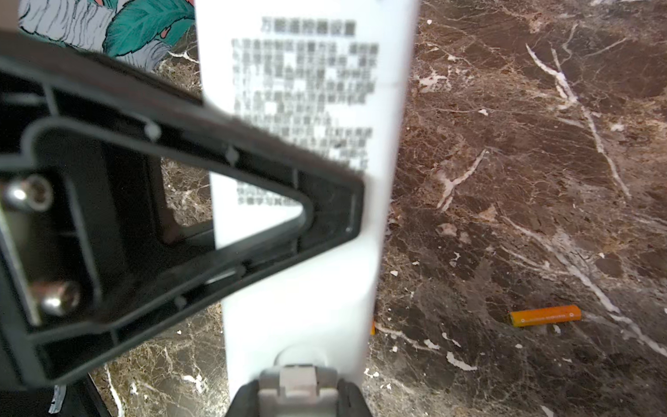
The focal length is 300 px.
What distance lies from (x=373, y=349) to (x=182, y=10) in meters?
0.601

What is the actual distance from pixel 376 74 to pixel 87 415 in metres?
0.383

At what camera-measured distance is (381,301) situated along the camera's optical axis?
26.5 centimetres

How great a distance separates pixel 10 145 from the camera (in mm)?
45

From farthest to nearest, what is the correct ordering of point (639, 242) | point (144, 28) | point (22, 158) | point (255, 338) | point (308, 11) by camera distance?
1. point (144, 28)
2. point (639, 242)
3. point (255, 338)
4. point (308, 11)
5. point (22, 158)

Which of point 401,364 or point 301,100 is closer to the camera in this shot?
point 301,100

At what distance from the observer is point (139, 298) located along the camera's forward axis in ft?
0.207

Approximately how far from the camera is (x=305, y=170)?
0.066 metres

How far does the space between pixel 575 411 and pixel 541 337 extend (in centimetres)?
4.6

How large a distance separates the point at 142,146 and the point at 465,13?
422mm

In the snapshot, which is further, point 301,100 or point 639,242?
point 639,242

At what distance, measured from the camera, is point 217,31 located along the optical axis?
6.2cm

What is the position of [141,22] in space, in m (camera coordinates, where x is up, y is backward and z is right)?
(0.289, -0.476, -0.320)

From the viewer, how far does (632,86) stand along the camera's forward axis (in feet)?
1.006

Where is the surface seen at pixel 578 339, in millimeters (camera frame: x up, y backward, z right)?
(-89, -234, 175)

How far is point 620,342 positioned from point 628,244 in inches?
2.75

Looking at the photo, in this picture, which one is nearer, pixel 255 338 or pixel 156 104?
pixel 156 104

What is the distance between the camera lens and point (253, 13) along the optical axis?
62 mm

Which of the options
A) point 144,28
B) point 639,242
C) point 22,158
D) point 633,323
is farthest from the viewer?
point 144,28

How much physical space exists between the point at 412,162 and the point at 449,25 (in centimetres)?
17.3

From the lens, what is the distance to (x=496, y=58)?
346 millimetres

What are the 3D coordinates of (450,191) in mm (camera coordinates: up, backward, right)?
(13, -295, 106)

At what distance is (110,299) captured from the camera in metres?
0.061
